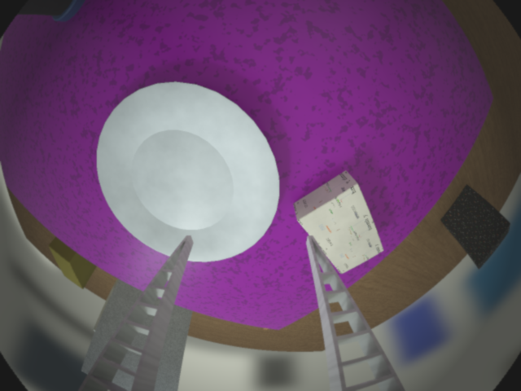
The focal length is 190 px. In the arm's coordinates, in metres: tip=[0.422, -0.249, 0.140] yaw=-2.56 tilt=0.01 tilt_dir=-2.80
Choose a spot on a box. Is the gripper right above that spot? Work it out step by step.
Box: at (339, 222)
Going straight down, the gripper lands at: (253, 164)
Gap right in the image ≈ 0.106 m
Gap up in the image ≈ -0.071 m
Image right, in the arm's axes = (cos(yaw), sin(yaw)) = (cos(-2.56), sin(-2.56)) = (-0.836, -0.549)
Image up, in the arm's axes = (-sin(yaw), cos(yaw)) = (0.549, -0.836)
Move = gap right × image right + gap up × image up = 0.106 × (-0.836, -0.549) + (-0.071) × (0.549, -0.836) = (-0.128, 0.001) m
Target = tip + move = (0.422, -0.249) + (-0.128, 0.001) = (0.294, -0.248) m
Length of the move = √((-0.128)² + 0.001²) = 0.128 m
Lined up (within 0.02 m)? 0.128 ≥ 0.02, so no
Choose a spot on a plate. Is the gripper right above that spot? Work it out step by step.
Plate: at (187, 171)
Going straight down, the gripper lands at: (253, 164)
Gap right in the image ≈ -0.084 m
Gap up in the image ≈ -0.009 m
Image right, in the arm's axes = (cos(yaw), sin(yaw)) = (cos(-2.56), sin(-2.56)) = (-0.836, -0.549)
Image up, in the arm's axes = (-sin(yaw), cos(yaw)) = (0.549, -0.836)
Move = gap right × image right + gap up × image up = -0.084 × (-0.836, -0.549) + (-0.009) × (0.549, -0.836) = (0.065, 0.054) m
Target = tip + move = (0.422, -0.249) + (0.065, 0.054) = (0.487, -0.195) m
Length of the move = √(0.065² + 0.054²) = 0.085 m
Lined up (within 0.02 m)? 0.085 ≥ 0.02, so no
